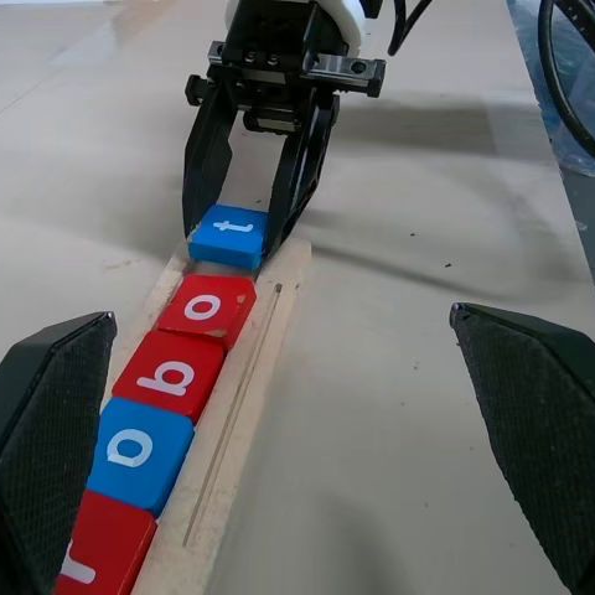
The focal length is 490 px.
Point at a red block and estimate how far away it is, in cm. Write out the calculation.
Pixel: (210, 309)
Edge pixels: (174, 294), (245, 317)
Apparent span = sqrt((245 - 174)**2 + (317 - 294)**2) = 75 px
Actual span ~ 3.1 cm
Distance = focal length * actual span / apparent span = 490 * 3.1 / 75 = 20.3 cm
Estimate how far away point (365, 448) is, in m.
0.16
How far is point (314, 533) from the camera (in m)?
0.14
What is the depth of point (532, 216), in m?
0.24
